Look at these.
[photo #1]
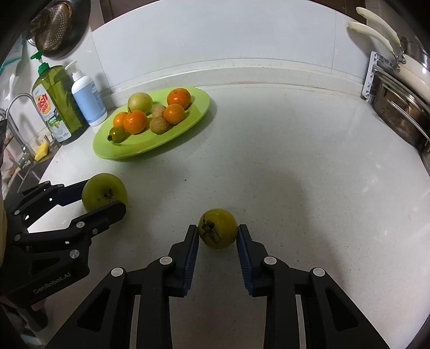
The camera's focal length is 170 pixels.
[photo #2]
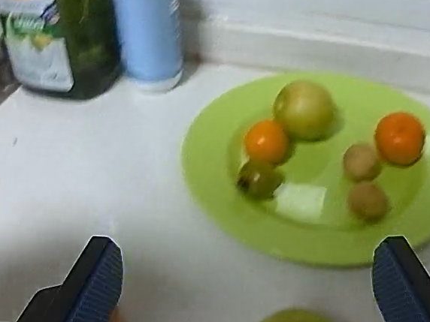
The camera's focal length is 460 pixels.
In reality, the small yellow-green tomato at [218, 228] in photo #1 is 2.7cm wide.
